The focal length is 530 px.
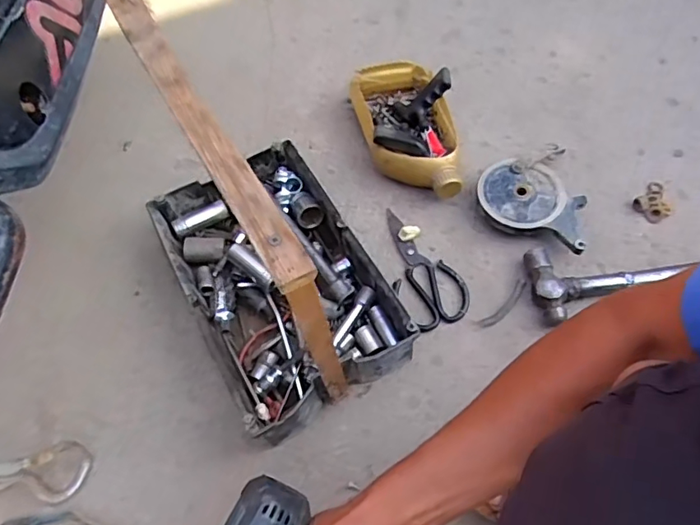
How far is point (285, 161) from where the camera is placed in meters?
0.774

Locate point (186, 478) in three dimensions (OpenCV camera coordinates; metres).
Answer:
(-0.186, 0.247, 0.623)

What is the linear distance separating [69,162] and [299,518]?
25.77 inches

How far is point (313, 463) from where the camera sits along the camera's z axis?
2.045ft

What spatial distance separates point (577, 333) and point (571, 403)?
4.9cm

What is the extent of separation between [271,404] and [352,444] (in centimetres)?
10.7

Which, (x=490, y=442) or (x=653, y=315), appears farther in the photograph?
(x=490, y=442)

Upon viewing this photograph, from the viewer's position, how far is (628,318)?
35.3cm

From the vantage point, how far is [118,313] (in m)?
0.740

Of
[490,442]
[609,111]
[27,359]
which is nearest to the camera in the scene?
[490,442]

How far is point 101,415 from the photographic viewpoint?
2.202 feet

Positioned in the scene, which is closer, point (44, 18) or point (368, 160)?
point (44, 18)

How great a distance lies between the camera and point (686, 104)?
771mm

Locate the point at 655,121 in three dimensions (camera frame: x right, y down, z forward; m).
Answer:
(0.463, -0.213, 0.771)

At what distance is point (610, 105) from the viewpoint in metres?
0.803

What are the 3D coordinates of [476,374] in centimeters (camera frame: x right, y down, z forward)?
(16.0, 14.1, 65.9)

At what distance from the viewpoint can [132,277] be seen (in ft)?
2.517

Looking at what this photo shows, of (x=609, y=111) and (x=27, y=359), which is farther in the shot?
(x=609, y=111)

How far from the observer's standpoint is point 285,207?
30.20 inches

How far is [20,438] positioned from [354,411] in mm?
395

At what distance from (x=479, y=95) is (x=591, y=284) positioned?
0.361m

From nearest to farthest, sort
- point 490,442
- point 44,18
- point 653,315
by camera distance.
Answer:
point 653,315 < point 490,442 < point 44,18

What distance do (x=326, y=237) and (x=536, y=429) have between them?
1.460 ft
